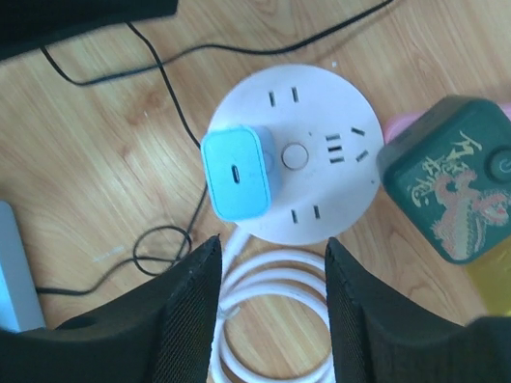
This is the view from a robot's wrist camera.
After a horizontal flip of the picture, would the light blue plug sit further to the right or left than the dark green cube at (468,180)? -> right
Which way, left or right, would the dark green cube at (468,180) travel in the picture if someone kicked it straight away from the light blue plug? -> right
